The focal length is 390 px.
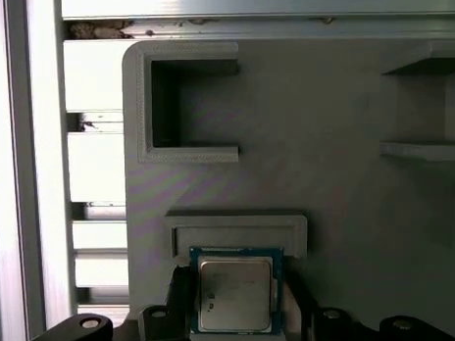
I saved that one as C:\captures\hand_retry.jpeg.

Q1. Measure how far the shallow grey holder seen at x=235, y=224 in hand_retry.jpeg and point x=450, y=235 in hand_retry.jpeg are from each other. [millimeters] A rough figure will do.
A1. Somewhere around 94 mm.

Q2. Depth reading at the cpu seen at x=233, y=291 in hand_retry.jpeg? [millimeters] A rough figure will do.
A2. It's about 157 mm away.

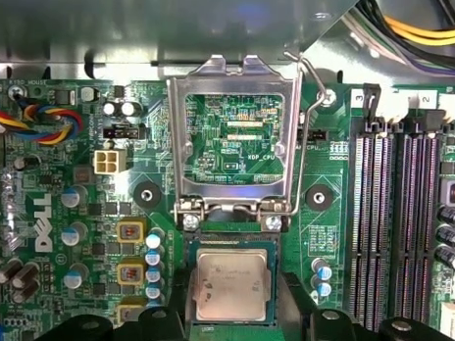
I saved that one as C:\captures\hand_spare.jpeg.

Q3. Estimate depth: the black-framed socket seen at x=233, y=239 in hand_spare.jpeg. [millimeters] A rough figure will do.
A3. Roughly 170 mm from the viewpoint.

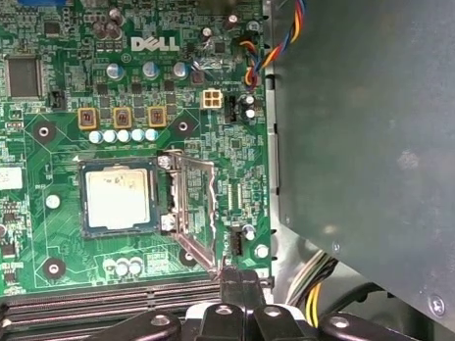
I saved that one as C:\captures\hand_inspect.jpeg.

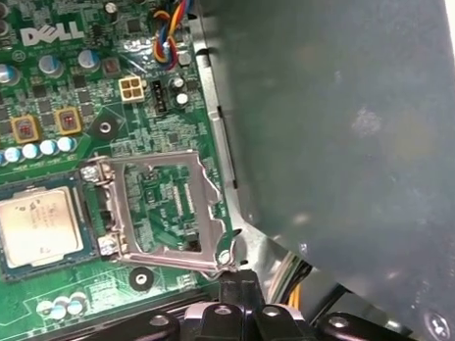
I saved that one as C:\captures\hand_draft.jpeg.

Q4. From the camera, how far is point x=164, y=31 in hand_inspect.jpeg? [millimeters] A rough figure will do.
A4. 216 mm from the camera.

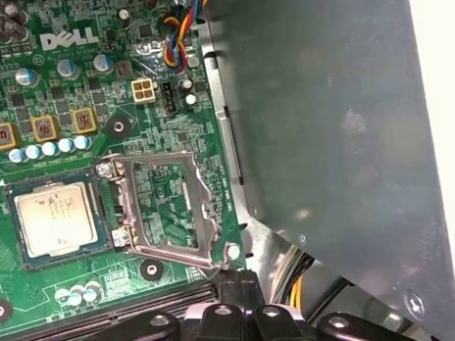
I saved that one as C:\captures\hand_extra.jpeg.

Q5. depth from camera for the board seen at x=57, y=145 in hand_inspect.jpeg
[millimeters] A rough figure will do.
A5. About 209 mm.

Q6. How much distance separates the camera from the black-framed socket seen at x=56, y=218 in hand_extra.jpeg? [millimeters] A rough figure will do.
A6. I'd estimate 185 mm.

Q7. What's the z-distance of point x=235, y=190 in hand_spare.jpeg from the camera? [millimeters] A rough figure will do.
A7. Depth: 167 mm.

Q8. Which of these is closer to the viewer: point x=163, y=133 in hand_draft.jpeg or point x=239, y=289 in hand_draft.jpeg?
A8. Point x=239, y=289 in hand_draft.jpeg, by the look of it.

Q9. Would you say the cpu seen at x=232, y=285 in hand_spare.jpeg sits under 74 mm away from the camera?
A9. No.

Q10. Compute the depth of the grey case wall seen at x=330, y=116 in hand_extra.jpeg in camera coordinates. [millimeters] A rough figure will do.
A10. It's about 104 mm away.

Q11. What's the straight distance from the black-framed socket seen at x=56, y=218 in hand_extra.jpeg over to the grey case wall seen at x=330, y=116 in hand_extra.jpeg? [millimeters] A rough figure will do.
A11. roughly 141 mm

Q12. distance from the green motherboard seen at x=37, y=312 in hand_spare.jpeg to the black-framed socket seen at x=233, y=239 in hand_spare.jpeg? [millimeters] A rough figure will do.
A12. Estimated: 96 mm.

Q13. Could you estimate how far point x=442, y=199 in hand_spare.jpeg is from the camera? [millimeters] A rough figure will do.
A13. Its depth is about 168 mm.

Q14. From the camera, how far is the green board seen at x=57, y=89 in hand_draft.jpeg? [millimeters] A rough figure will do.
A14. Around 176 mm.

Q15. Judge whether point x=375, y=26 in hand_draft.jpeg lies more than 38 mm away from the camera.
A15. Yes.

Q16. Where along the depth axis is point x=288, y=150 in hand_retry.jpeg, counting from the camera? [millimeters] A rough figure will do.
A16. It's 165 mm away.

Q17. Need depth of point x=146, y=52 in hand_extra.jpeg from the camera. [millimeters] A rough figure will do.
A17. Roughly 194 mm.

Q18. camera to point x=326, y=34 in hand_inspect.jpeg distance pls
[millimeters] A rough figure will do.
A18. I'd estimate 169 mm.

